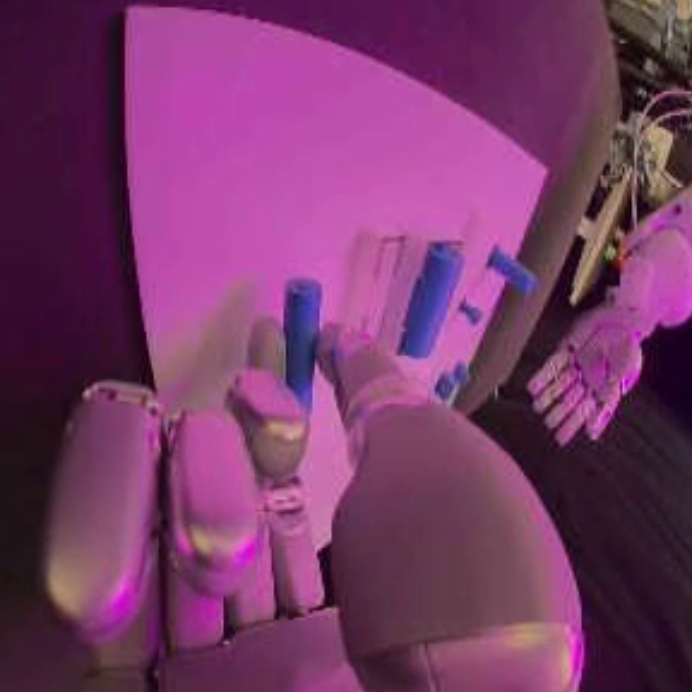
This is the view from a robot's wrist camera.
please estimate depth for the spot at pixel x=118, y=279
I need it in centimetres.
9.7cm.
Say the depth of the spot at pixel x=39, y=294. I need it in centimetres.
7.6cm.
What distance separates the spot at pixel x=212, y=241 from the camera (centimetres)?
11.9cm.
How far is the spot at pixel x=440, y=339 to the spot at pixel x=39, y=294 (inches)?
11.6in.
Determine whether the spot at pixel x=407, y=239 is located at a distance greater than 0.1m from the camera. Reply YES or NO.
YES.
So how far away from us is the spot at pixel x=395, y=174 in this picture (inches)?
6.9in.
